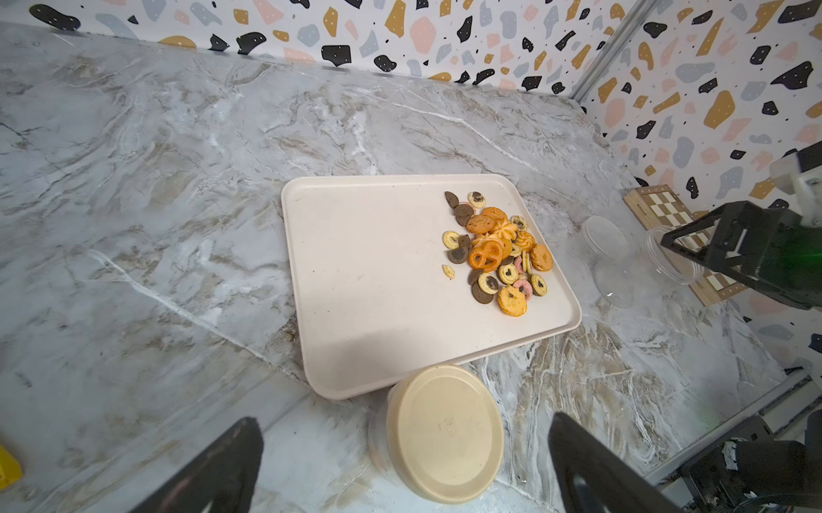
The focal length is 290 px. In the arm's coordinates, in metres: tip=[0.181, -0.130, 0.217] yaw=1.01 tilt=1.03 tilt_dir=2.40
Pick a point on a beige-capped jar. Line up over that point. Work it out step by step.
Beige-capped jar: at (445, 431)
Going straight down, the gripper lands at: (340, 443)
Error right in the picture: about 0.058 m
Error up in the picture: about 0.006 m
Picture right, in the arm's axes = (cos(yaw), sin(yaw)) = (cos(1.01), sin(1.01)) = (0.532, 0.847)
Picture up, in the arm's axes = (-sin(yaw), cos(yaw)) = (-0.847, 0.532)
Move = error right * picture right + error up * picture up = 0.058 * (0.532, 0.847) + 0.006 * (-0.847, 0.532) = (0.026, 0.052) m
Goal = tip + move = (0.181, -0.130) + (0.026, 0.052) = (0.207, -0.078) m
Distance to move = sqrt(0.026^2 + 0.052^2) = 0.058 m
Lined up before the move (within 0.02 m)? 0.058 >= 0.02, so no
